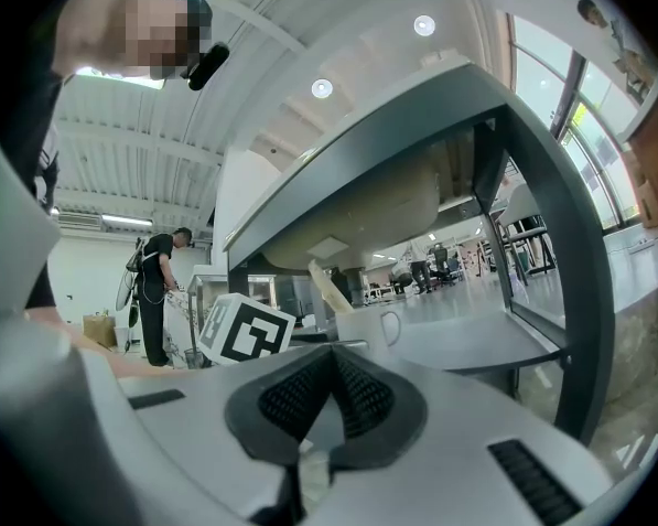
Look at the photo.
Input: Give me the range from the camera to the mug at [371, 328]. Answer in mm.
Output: Maybe 253 millimeters.
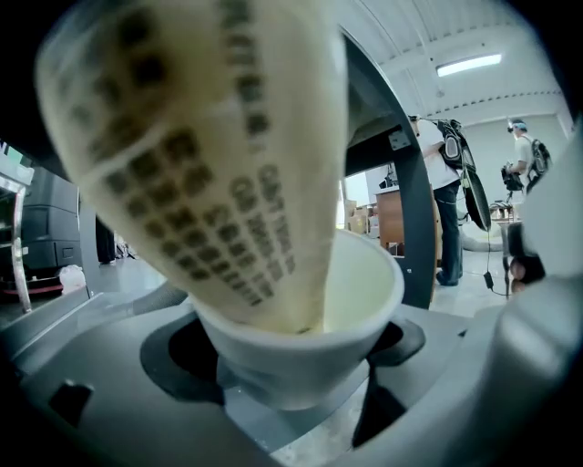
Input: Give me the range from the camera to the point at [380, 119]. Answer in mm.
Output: Maybe 223 millimeters.
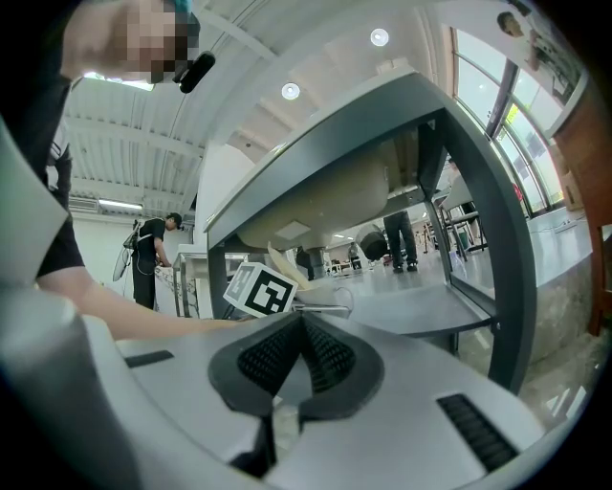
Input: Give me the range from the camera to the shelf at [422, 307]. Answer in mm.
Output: Maybe 239 millimeters.
